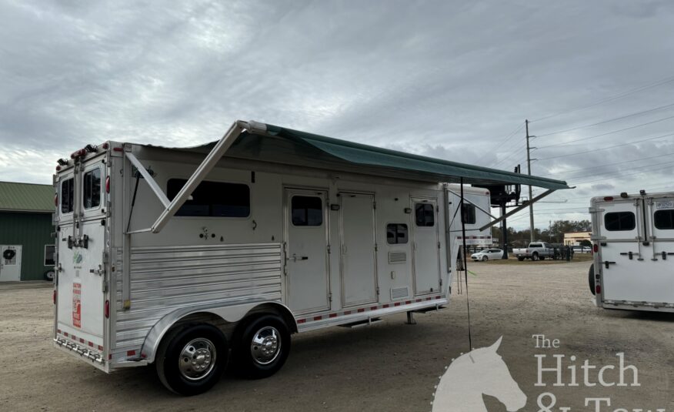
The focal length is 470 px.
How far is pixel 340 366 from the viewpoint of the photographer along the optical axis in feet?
21.2

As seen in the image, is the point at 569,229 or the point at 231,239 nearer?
the point at 231,239

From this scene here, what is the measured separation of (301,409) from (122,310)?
2118mm

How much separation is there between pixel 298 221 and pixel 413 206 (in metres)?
2.65

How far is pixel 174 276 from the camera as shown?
5.32 metres

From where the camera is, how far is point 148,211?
17.3 feet

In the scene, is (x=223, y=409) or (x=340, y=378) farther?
(x=340, y=378)

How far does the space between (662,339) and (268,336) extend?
263 inches

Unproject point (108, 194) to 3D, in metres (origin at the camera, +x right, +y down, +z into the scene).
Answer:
(-2.46, -0.12, 5.08)

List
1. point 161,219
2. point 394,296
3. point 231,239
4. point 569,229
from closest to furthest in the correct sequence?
point 161,219 → point 231,239 → point 394,296 → point 569,229

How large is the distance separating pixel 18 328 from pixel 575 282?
17.7 m

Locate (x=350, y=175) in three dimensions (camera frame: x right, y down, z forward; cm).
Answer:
(21, -47, 738)

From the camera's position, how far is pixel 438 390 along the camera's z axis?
17.5 ft

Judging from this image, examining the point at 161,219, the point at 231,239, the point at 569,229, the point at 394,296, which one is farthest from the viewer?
the point at 569,229

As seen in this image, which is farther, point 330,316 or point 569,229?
point 569,229

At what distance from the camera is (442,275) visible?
8867mm

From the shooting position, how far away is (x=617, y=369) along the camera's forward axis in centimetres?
611

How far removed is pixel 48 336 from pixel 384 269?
20.6ft

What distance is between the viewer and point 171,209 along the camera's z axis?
4.68 meters

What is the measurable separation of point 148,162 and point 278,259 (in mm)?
2036

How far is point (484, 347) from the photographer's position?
7.49 m

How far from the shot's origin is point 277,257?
20.6ft

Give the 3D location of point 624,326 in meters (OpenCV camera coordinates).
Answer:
(5.55, 2.32, 9.16)
